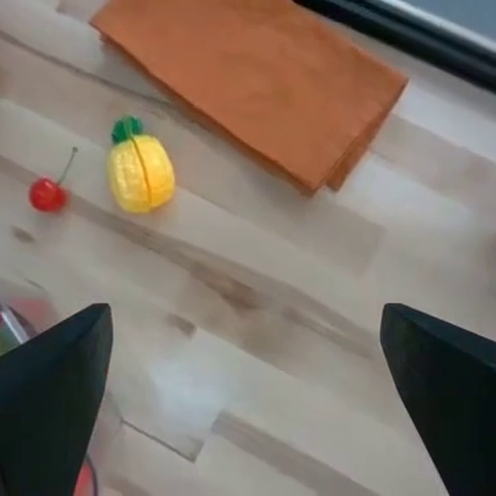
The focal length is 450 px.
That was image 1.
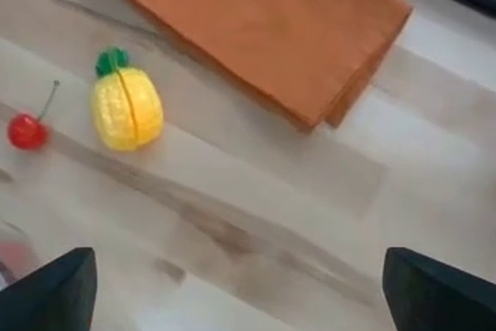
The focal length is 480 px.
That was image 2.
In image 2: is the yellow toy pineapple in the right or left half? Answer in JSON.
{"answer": "left"}
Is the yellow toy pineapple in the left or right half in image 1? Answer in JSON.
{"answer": "left"}
